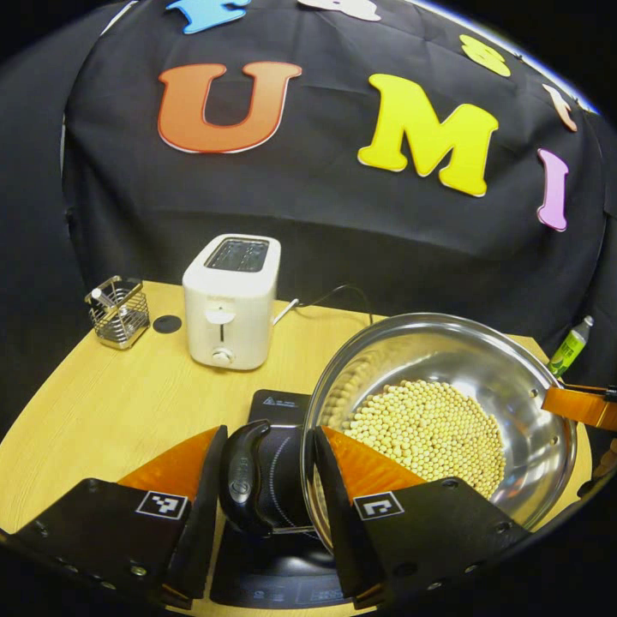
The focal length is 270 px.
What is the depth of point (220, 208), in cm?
52.2
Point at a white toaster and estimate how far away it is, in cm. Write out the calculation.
Pixel: (230, 279)
Edge pixels: (184, 295), (272, 305)
Size in the image = √((272 − 184)² + (305 − 295)²) = 89 px
Real size ≈ 11.0 cm
Depth = focal length × real size ÷ size in the image = 270 × 11.0 ÷ 89 = 33.4 cm
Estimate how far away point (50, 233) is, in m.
0.440
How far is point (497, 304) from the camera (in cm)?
61.1
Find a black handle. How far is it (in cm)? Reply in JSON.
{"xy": [241, 474], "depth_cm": 10.3}
